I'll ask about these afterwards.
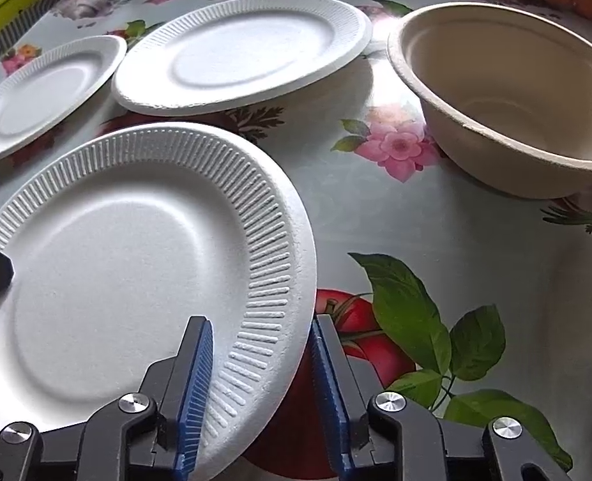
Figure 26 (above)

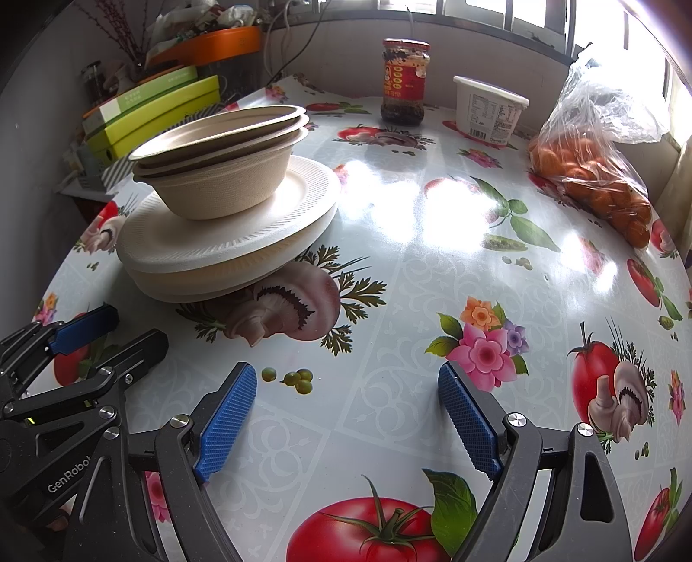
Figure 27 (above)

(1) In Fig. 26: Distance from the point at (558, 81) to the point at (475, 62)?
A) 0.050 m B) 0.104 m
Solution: A
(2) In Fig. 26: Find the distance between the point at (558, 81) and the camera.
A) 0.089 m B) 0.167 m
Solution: B
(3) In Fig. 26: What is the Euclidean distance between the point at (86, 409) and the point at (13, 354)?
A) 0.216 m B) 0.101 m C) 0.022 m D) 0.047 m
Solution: D
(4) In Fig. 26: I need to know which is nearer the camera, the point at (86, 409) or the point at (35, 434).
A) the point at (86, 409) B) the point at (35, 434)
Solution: B
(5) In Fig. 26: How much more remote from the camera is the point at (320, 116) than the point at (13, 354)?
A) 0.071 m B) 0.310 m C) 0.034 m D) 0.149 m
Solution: A
